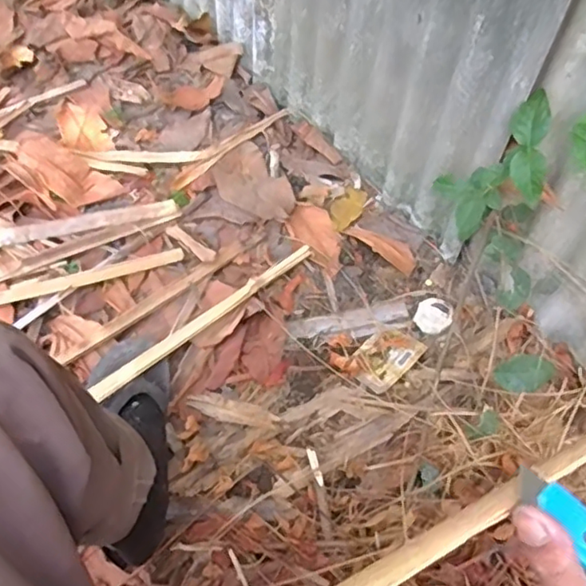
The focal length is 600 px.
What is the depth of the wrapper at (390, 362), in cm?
89.4
